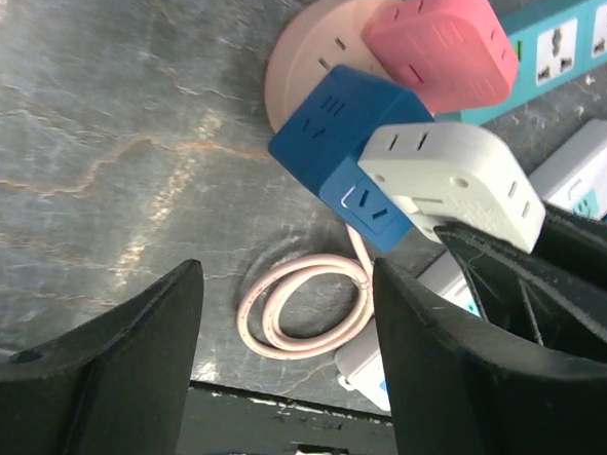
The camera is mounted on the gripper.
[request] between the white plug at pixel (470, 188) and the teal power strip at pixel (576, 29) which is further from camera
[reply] teal power strip
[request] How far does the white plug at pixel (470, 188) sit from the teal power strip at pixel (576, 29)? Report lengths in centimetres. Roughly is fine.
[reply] 21
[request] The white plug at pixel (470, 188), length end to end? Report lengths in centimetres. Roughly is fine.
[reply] 6
